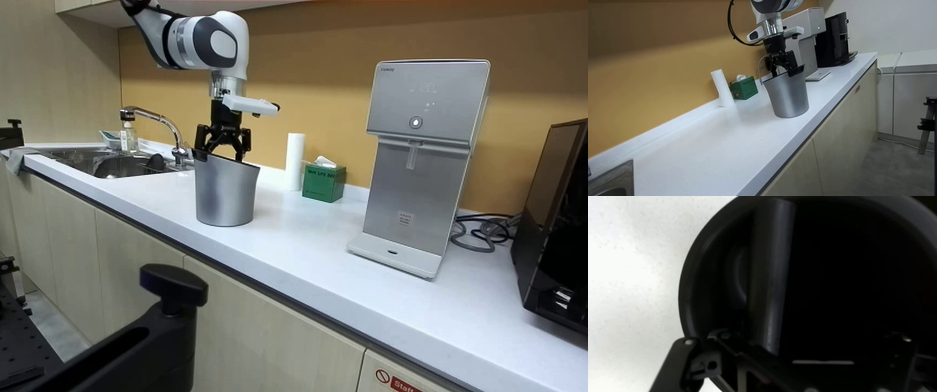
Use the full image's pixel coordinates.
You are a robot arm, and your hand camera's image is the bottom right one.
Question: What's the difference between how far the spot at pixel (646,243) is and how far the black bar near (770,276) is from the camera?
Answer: ~13.9 cm.

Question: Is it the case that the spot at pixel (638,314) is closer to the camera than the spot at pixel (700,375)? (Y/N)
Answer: N.

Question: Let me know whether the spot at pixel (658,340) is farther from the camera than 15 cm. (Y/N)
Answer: Y.

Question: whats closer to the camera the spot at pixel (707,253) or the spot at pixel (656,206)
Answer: The spot at pixel (707,253).

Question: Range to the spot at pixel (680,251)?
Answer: ~26.9 cm.

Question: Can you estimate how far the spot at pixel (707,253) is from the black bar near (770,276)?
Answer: ~4.8 cm.

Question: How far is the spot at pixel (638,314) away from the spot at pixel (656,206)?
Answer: ~15.5 cm.

